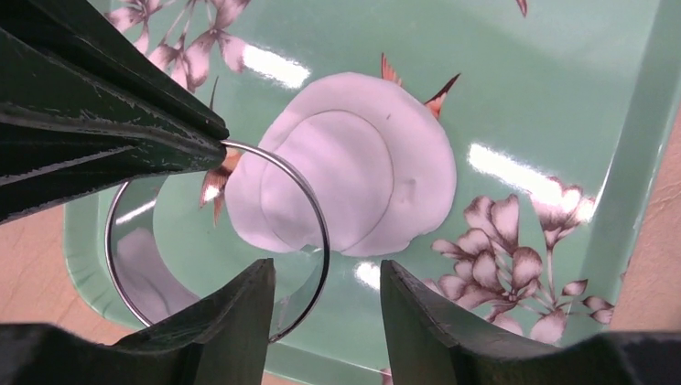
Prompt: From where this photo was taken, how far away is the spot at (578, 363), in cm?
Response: Its depth is about 3.6cm.

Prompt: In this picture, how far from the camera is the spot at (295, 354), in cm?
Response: Its depth is about 23.3cm.

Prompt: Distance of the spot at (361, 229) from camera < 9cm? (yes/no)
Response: No

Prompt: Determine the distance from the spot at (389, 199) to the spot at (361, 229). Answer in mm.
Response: My estimate is 22mm.

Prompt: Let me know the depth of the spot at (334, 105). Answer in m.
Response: Looks like 0.208m.

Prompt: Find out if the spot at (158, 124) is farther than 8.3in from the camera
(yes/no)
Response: No

